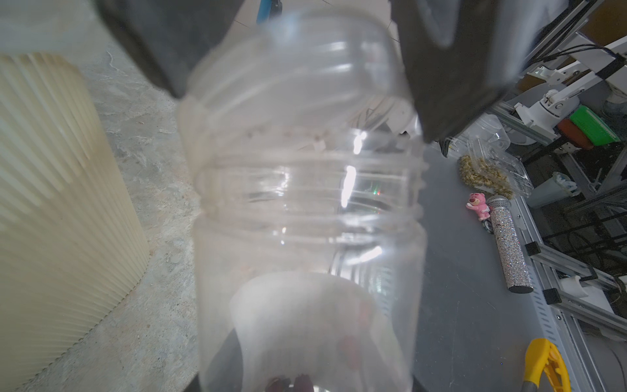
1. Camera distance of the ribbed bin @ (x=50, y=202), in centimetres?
It's about 13.8 cm away.
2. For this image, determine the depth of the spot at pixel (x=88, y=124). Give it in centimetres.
About 13.9 cm from the camera.
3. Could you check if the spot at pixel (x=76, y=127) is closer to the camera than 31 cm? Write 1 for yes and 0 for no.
1
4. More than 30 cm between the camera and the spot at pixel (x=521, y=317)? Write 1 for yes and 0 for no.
1
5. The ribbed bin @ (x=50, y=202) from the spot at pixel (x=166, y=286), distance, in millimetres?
approx 175 mm
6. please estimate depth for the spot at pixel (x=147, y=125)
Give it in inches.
Around 15.4 in.
